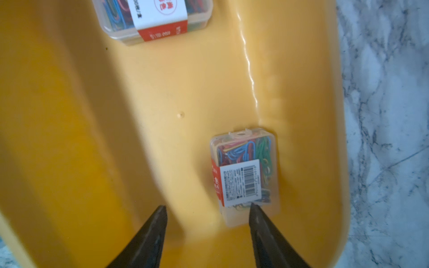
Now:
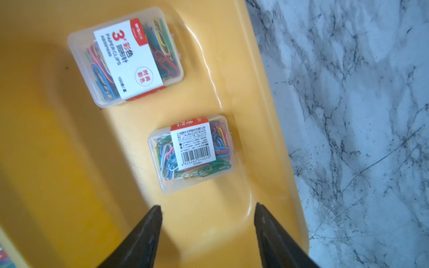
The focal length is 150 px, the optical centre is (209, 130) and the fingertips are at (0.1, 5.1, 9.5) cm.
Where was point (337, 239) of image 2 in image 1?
[355, 237]
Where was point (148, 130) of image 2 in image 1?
[163, 91]
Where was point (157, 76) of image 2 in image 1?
[182, 4]
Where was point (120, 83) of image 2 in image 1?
[135, 5]
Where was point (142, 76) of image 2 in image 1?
[163, 1]
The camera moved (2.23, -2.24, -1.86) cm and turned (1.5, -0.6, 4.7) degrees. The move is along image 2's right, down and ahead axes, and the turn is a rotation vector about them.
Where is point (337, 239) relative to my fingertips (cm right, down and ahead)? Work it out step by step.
Match in image 1: (355, 237)
Lens distortion: small
Corrected for the turn = (355, 237) rotated by (-1.5, 0.6, -4.7) degrees = (370, 231)
Disparity in x = 370 - 337 = 33 px
Pixels from centre = 370 - 209 = 161 px
Depth = (focal length * move right - pixels from centre * move ahead) / disparity = (150 * 2.23 - 161 * (-1.86)) / 33 = (334.5 - (-299.46)) / 33 = 633.96 / 33 = 19.2 cm
Right of the camera: about 16.5 cm
Down from the camera: about 13.1 cm
From the fingertips = (right, down, depth) - fingertips = (16.5, 13.1, 19.2) - (0.1, 5.1, 9.5) = (16.4, 8.0, 9.7) cm
Would the fingertips close on that exact spot? no
